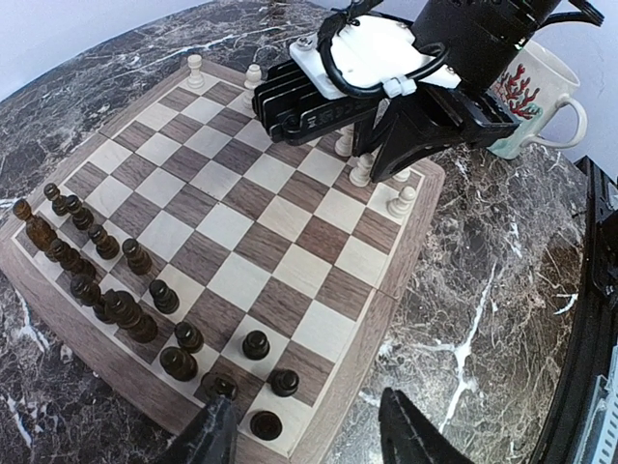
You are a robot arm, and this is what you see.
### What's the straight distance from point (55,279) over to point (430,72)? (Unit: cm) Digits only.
25.6

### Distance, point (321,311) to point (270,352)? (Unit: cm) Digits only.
4.0

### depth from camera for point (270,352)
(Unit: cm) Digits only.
18.5

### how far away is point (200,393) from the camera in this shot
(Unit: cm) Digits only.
16.6

